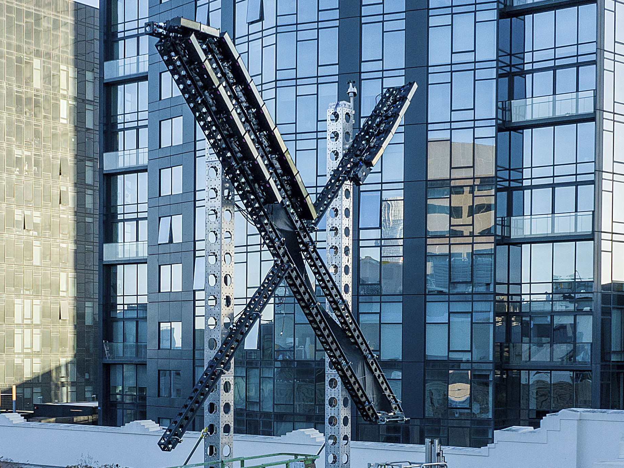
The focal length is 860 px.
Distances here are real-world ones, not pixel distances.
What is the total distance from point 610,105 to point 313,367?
17609mm

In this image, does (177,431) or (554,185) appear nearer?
(177,431)

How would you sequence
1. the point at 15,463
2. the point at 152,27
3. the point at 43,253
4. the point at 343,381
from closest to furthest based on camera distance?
the point at 152,27, the point at 343,381, the point at 15,463, the point at 43,253

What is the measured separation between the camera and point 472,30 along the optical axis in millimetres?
37861

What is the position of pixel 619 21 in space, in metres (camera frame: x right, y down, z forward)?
(13.70, -9.45, 38.47)

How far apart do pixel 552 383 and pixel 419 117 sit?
13.0 m

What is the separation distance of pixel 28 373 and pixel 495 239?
46164mm

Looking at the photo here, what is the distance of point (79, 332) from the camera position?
245 ft

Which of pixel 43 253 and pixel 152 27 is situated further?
pixel 43 253

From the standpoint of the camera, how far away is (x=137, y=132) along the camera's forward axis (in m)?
54.1

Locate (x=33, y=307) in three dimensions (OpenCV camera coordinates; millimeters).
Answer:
(-22956, 6041, 71133)

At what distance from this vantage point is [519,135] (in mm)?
39398

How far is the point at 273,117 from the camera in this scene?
4150 centimetres

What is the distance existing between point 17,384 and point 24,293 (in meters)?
7.29

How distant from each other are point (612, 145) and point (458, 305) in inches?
386

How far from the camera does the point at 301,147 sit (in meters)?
40.3

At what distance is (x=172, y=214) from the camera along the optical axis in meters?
47.3

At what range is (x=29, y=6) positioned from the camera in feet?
234

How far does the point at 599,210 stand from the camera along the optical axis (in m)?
37.0

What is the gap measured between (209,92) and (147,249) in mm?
35169

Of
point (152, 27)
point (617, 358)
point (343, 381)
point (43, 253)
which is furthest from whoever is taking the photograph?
point (43, 253)

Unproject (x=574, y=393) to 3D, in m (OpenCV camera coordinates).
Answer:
(11.17, 6.80, 36.84)

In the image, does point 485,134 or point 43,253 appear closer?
point 485,134
